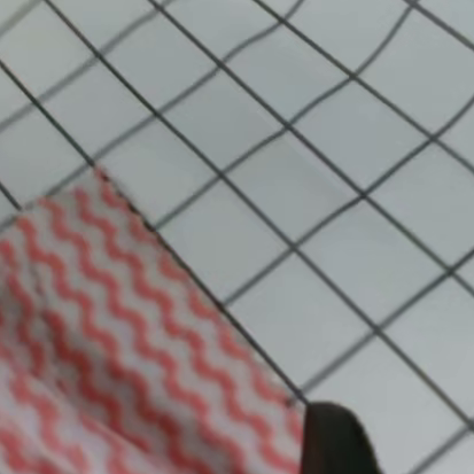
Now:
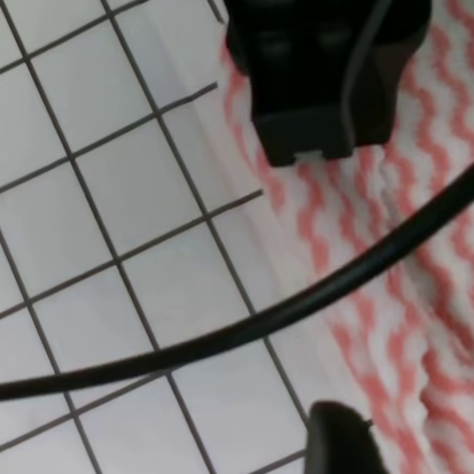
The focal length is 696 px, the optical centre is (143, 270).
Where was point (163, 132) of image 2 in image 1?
out of view
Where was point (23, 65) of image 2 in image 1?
out of view
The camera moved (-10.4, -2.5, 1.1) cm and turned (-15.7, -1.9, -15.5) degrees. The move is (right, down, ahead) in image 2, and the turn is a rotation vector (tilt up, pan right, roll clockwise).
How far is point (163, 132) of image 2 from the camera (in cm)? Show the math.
Match in image 1: out of view, so can't triangulate
Depth ~ 28.9 cm
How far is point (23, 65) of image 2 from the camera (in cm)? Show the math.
Match in image 1: out of view, so can't triangulate
Depth ~ 29.9 cm
